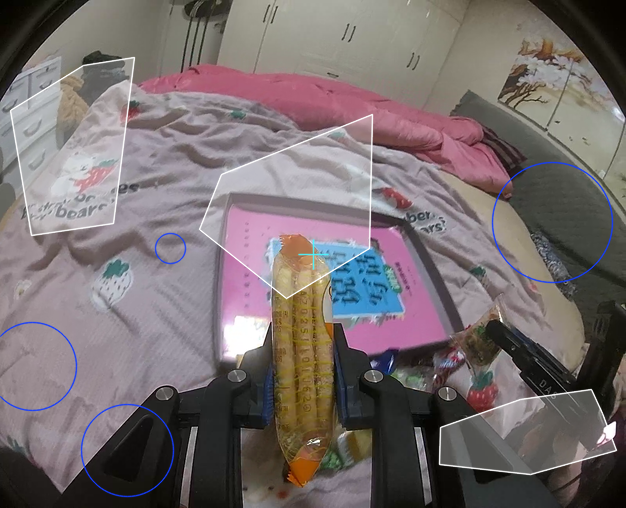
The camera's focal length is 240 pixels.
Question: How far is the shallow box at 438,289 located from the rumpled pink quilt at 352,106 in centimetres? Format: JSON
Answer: {"estimate_cm": 69.0}

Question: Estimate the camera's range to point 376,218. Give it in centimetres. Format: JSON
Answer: {"estimate_cm": 38.5}

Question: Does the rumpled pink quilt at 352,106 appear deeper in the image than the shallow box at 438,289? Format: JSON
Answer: {"estimate": true}

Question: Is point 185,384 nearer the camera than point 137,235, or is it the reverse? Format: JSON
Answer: {"estimate": "point 185,384"}

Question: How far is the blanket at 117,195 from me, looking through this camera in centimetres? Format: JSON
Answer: {"estimate_cm": 24.5}

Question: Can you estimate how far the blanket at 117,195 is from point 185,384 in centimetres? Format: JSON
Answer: {"estimate_cm": 26.5}

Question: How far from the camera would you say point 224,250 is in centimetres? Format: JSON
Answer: {"estimate_cm": 26.9}

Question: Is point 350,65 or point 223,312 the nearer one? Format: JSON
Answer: {"estimate": "point 223,312"}

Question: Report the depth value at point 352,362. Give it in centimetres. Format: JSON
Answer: {"estimate_cm": 8.8}

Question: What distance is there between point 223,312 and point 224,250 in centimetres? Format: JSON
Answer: {"estimate_cm": 7.9}

